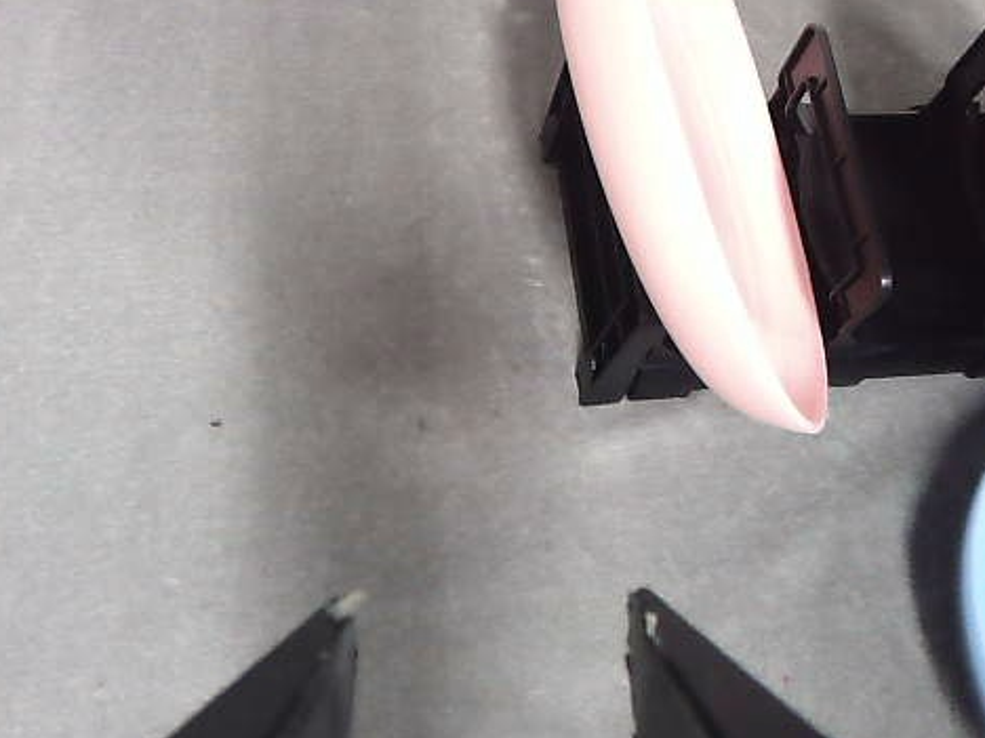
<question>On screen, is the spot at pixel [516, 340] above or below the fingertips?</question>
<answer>In the picture, the spot at pixel [516, 340] is above the fingertips.</answer>
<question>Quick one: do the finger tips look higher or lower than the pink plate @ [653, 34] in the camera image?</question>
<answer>In the camera image, the finger tips appear lower than the pink plate @ [653, 34].</answer>
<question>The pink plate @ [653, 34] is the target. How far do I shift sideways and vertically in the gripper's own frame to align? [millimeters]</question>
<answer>Shift 37 millimeters right and 71 millimeters up.</answer>
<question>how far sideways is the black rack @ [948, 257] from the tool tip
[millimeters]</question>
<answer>For the black rack @ [948, 257]: 181 millimeters right.</answer>
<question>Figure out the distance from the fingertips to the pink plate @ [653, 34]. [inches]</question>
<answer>6 inches.</answer>
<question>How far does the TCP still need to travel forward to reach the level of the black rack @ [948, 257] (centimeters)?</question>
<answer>27 centimeters more.</answer>
